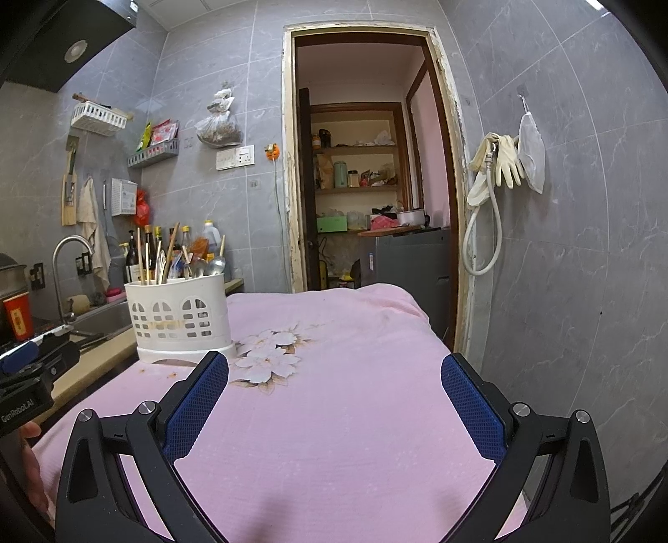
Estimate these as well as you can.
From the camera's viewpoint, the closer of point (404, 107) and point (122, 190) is point (122, 190).
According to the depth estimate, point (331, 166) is 2151 millimetres from the camera.
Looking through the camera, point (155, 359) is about 318 millimetres away.
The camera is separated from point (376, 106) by 1916 millimetres.
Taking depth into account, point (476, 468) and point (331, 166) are 2330 millimetres apart.
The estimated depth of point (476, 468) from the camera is 131 millimetres.
